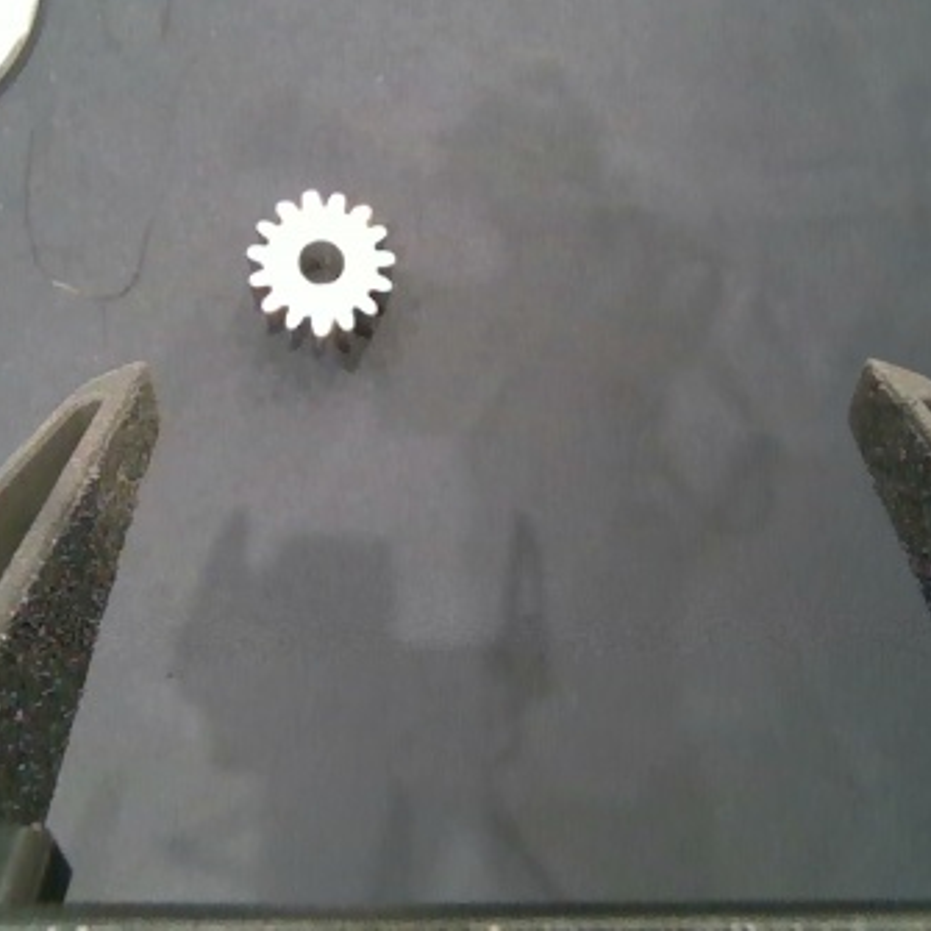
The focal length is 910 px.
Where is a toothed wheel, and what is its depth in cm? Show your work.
Position in the image: (318, 259)
Endpoints: (292, 328), (347, 207)
Size in the image = sqrt((347 - 292)**2 + (328 - 207)**2) = 133 px
Physical size ~ 4.6 cm
Depth = focal length * physical size / size in the image = 910 * 4.6 / 133 = 31.5 cm
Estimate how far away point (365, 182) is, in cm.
33.9
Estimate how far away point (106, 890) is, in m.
0.305
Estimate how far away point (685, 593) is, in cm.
33.6
